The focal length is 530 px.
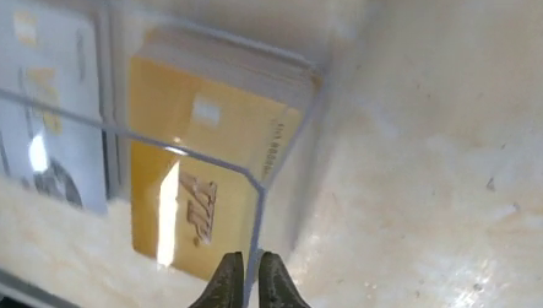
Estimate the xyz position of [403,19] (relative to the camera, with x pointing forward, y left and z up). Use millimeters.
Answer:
(151, -37, 37)

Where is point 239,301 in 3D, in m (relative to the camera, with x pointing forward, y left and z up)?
(0.107, 0.007, -0.030)

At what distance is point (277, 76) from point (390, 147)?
0.043 m

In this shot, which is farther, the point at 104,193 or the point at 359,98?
the point at 104,193

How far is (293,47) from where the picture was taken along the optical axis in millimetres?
167

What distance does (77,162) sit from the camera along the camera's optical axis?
0.758 feet

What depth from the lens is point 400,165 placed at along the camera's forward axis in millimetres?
176

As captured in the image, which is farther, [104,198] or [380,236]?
[104,198]

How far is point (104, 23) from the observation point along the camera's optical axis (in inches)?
7.34

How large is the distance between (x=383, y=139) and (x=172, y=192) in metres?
0.074

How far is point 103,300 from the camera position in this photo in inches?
11.34

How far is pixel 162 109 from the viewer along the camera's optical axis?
0.575 feet

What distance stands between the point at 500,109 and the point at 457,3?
0.034 metres

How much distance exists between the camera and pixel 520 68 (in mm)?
147

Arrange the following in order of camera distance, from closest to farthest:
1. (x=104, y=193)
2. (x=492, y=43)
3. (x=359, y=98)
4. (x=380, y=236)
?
(x=492, y=43) → (x=359, y=98) → (x=380, y=236) → (x=104, y=193)

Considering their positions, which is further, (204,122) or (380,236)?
(380,236)

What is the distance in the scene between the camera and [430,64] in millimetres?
155

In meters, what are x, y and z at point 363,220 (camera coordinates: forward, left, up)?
(0.194, -0.034, -0.024)

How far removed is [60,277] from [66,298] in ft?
0.058

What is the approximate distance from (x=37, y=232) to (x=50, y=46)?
0.382 feet

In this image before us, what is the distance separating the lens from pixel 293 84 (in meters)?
0.169

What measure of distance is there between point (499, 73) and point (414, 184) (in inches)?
1.82

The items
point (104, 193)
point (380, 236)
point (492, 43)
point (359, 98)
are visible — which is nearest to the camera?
point (492, 43)
